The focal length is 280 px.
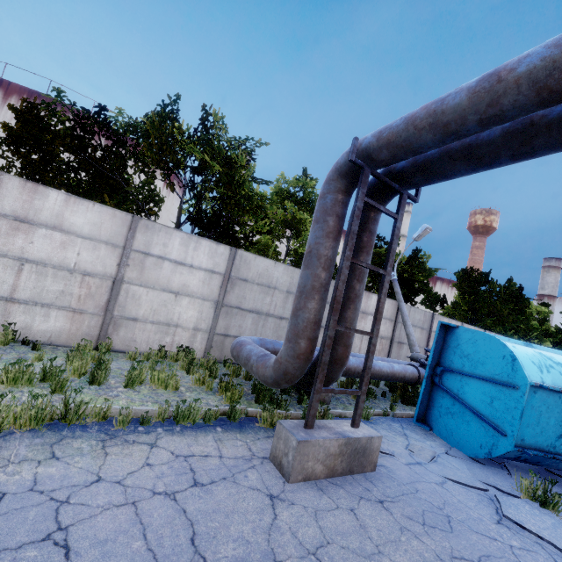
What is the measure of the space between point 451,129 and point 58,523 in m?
5.69

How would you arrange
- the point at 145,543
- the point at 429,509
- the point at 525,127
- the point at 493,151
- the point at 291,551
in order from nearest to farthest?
the point at 145,543, the point at 291,551, the point at 525,127, the point at 493,151, the point at 429,509

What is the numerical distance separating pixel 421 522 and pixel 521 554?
121cm

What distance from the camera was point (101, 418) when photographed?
4.21 meters

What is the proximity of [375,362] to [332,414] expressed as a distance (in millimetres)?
2900

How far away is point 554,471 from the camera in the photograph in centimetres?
638

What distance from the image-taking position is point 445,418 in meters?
6.92

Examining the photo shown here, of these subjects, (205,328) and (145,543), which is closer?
(145,543)

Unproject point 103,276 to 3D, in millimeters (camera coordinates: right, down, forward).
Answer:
(-4687, -127, 7406)

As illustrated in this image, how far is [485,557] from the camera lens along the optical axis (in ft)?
10.9

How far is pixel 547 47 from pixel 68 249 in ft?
29.6

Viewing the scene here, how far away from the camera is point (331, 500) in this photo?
145 inches

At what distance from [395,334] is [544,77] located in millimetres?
12160

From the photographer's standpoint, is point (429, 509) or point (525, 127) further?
point (429, 509)

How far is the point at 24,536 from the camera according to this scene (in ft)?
7.52

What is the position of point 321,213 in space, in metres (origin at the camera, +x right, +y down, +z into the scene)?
(0.72, -1.19, 4.96)

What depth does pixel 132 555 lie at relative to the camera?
2.35 meters

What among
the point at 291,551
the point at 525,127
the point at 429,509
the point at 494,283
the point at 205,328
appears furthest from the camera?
the point at 494,283

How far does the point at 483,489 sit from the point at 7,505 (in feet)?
21.3

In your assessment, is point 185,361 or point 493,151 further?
point 185,361

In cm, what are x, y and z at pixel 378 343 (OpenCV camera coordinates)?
(445, 288, 1288)

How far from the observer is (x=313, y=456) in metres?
3.96

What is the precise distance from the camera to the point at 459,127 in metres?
3.29
